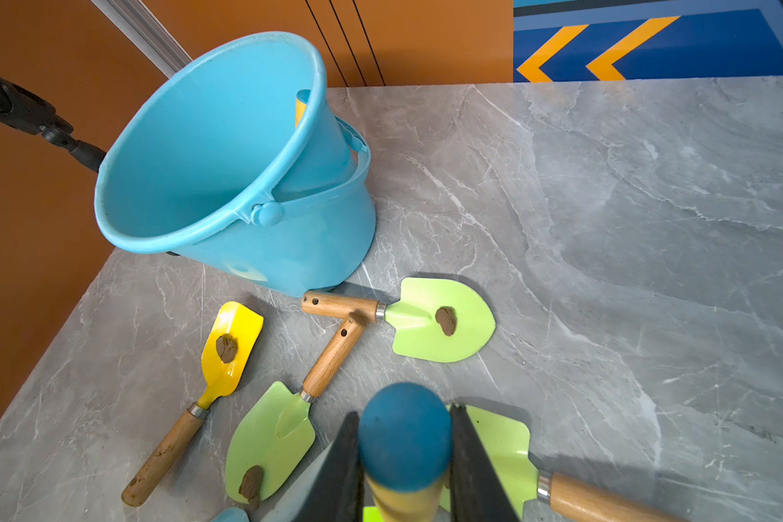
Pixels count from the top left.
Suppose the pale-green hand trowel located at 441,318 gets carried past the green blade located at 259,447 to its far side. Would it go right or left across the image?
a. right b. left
b. left
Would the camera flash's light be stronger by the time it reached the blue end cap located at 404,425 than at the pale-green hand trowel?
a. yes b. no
a. yes
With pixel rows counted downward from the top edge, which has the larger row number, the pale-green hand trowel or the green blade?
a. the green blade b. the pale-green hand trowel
a. the green blade
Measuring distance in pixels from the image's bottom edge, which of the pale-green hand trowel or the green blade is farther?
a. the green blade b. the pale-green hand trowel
b. the pale-green hand trowel
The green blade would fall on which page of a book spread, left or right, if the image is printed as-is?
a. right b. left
b. left
